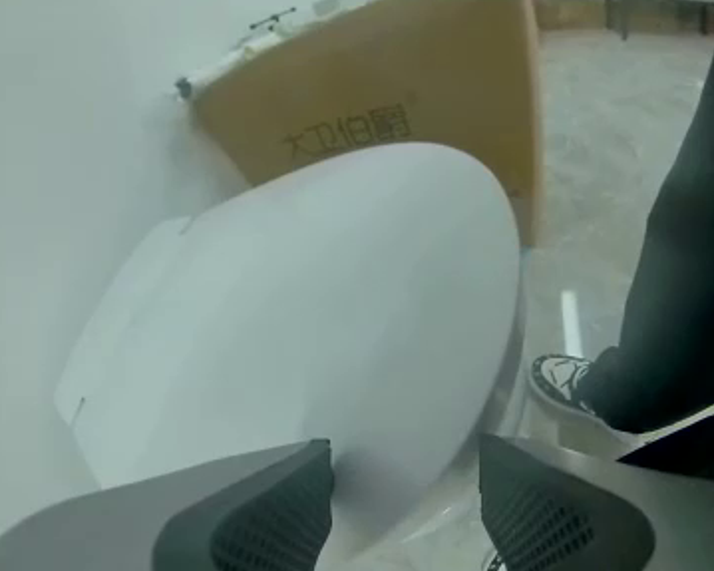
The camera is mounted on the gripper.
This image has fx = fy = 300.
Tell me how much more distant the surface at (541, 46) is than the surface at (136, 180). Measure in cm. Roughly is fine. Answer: By about 98 centimetres.
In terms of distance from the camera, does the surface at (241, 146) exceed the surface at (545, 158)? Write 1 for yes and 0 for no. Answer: 0
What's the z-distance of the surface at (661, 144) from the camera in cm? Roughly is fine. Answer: 75 centimetres or so.
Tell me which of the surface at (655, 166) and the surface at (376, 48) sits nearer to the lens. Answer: The surface at (376, 48), it seems.
